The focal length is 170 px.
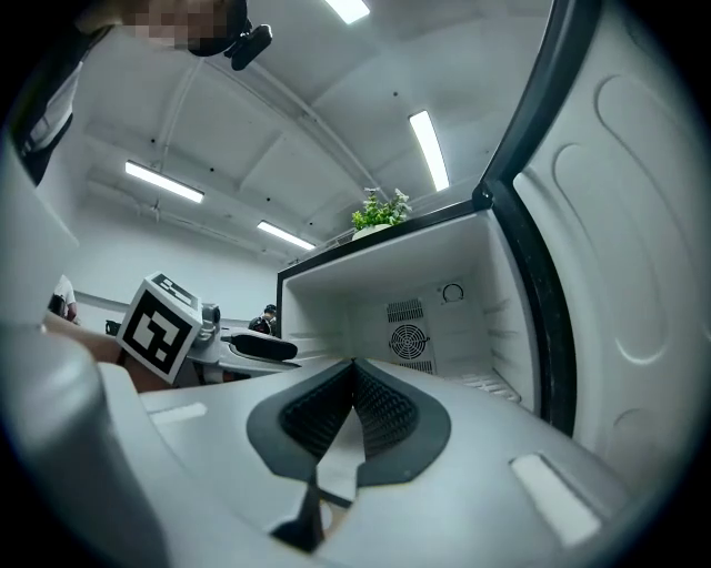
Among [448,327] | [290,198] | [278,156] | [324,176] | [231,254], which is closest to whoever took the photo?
[448,327]

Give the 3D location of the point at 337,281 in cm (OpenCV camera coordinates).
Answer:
(-3.8, 0.2, 34.1)

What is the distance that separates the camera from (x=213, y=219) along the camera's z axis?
2.61 metres

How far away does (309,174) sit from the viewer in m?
2.42

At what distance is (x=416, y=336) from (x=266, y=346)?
0.31 meters

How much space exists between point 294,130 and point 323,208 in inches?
64.75

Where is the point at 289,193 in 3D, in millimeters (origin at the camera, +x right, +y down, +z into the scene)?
(-1193, -1564, 2705)

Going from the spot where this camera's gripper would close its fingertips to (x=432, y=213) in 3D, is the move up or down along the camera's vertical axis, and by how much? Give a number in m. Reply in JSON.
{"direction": "up", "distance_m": 0.145}

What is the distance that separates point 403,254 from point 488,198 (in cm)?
14.2

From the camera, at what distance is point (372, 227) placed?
1.184 ft

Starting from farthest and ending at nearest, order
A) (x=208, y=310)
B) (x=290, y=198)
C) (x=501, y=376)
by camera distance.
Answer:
(x=290, y=198), (x=501, y=376), (x=208, y=310)

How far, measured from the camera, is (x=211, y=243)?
111.06 inches

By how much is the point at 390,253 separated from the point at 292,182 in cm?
298.1

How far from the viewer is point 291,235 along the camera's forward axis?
2844 mm

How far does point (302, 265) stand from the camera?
12.48 inches

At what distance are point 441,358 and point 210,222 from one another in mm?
3977

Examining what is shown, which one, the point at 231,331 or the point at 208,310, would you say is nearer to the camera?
the point at 208,310

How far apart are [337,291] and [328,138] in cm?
251.8

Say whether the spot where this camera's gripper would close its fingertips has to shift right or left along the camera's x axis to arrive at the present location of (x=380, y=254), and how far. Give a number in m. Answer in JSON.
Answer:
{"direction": "right", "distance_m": 0.045}

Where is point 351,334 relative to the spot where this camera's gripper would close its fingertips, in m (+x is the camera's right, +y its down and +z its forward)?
(-0.005, 0.100, 0.356)

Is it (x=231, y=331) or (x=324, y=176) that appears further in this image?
(x=324, y=176)

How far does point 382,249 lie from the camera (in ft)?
0.80

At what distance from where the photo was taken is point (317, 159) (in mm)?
2018

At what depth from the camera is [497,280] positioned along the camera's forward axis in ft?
0.63

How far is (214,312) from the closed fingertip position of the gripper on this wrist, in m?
0.16

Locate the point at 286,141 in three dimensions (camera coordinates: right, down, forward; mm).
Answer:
(-957, -1912, 1814)

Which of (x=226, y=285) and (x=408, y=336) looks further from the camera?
(x=226, y=285)
